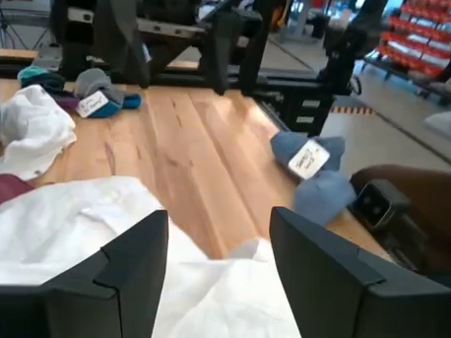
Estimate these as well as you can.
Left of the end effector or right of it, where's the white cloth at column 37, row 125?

Left.

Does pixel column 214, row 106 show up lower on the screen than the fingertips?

No.

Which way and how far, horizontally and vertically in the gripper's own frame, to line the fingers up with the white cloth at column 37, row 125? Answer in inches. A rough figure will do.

Left by 8 inches, down by 1 inch.

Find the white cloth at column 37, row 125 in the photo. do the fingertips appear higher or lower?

In the photo, the fingertips appear lower than the white cloth at column 37, row 125.

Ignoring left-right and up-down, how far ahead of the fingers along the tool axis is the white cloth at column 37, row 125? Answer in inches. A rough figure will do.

11 inches.

